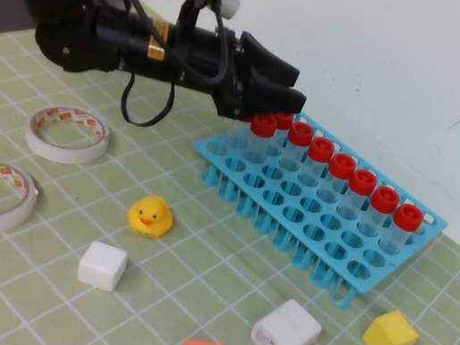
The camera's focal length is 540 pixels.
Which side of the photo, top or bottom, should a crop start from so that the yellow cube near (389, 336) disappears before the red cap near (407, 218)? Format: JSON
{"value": "bottom"}

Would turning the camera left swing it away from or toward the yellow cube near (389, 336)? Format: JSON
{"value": "away from"}

